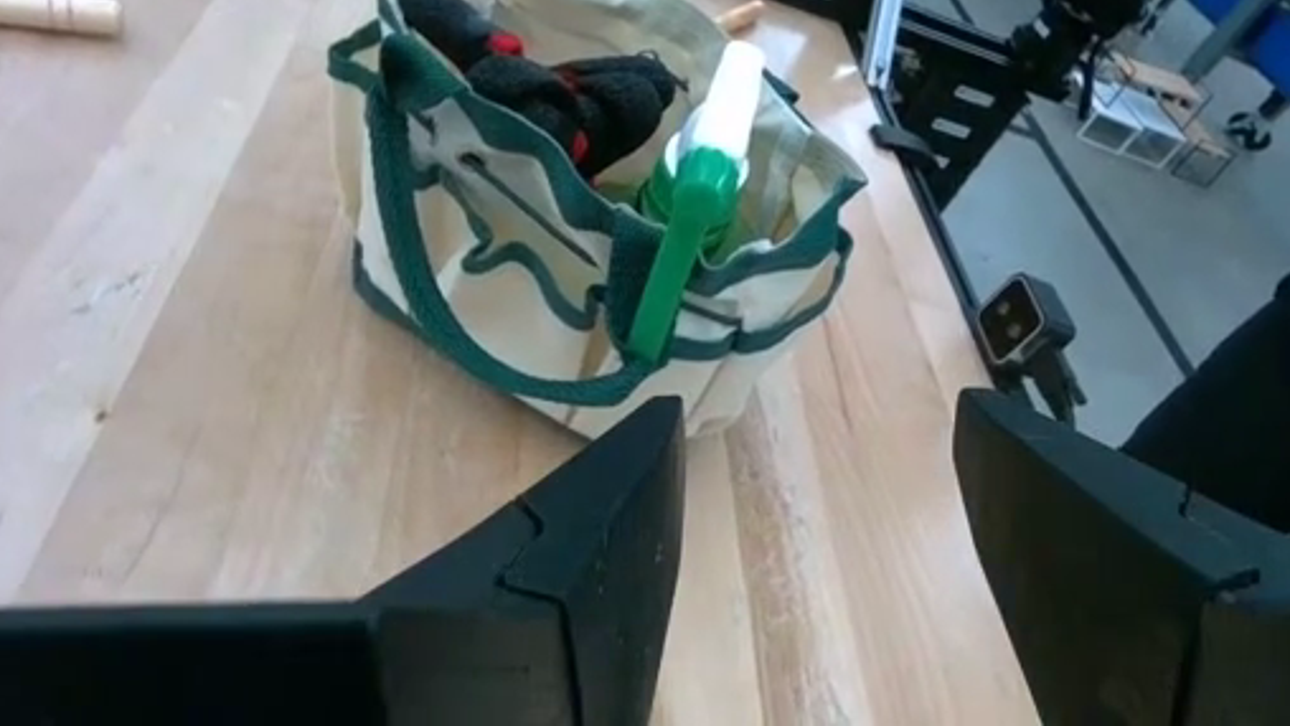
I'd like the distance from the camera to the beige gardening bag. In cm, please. In camera coordinates, the beige gardening bag has a depth of 27.3 centimetres.
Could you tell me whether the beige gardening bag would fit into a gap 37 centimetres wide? Yes.
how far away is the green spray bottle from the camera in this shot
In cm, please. Seen from the camera, the green spray bottle lies at a depth of 21.3 centimetres.
